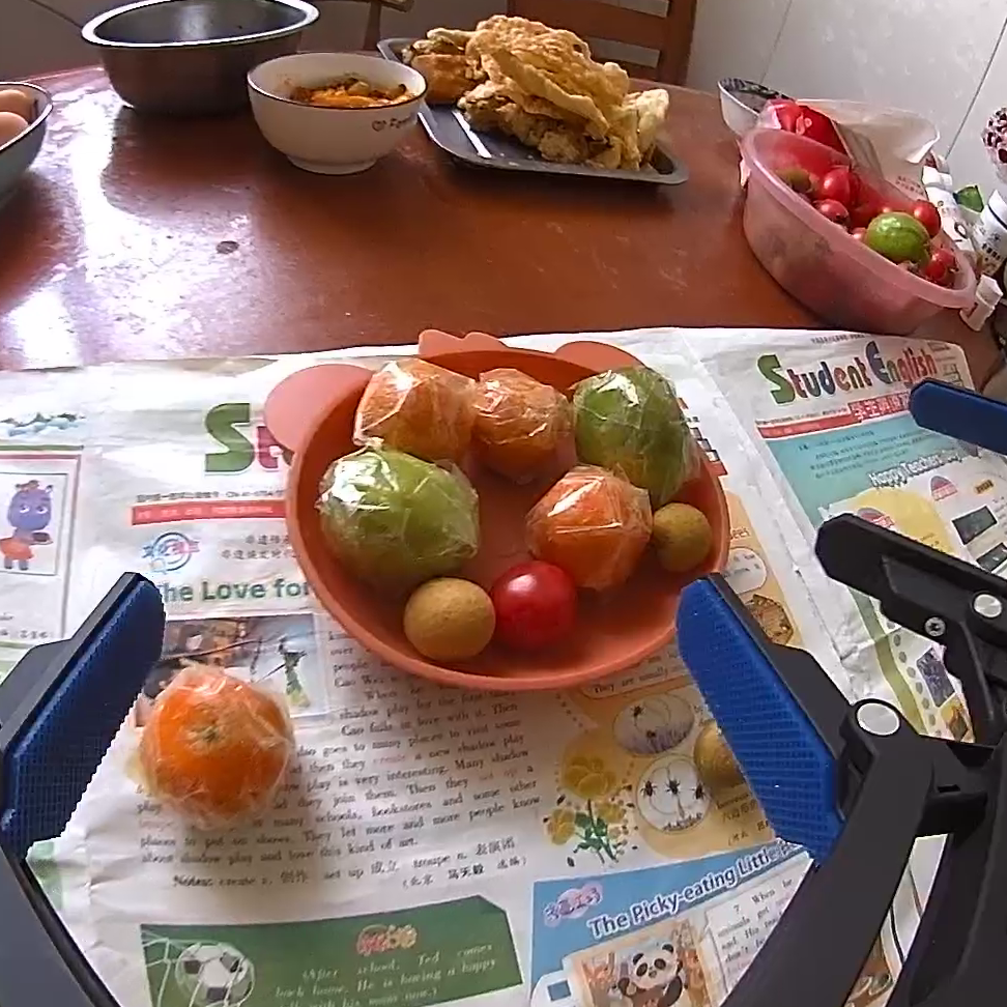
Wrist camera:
[request] Where should a robot be, left or right of the plastic-wrapped orange located at (219, 742), to push it away from the side edge of the picture it's nearest?
A: right
B: left
[reply] B
[request] If the green fruit located at (397, 517) were mistakenly moved to exactly where the plastic-wrapped orange located at (219, 742) is, would it shift to the left or right?
A: left
B: right
[reply] A
